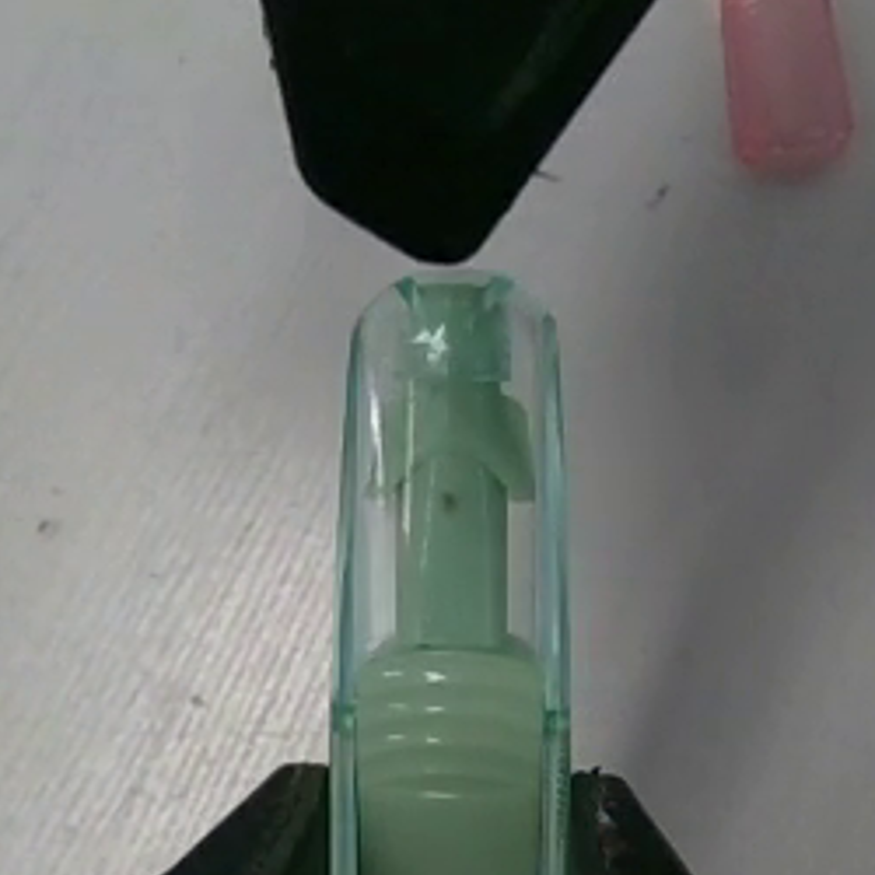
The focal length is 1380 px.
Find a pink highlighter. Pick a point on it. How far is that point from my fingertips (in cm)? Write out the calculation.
Where the fingertips would meet: at (452, 801), depth ≈ 14.9 cm
Pink highlighter: at (789, 99), depth ≈ 31.8 cm
Ahead = object depth − fingertip depth = 31.8 − 14.9 = 16.9 cm
Right of the fingertips ≈ 7.2 cm
Down from the fingertips ≈ -14.4 cm
Total distance = √(ahead² + right² + down²) = √(16.9² + 7.2² + (-14.4)²) = 23.3 cm
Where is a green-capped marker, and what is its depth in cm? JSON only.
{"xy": [453, 477], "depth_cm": 13.3}
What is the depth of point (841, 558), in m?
0.314
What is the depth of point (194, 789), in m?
0.307
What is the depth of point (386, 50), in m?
0.080
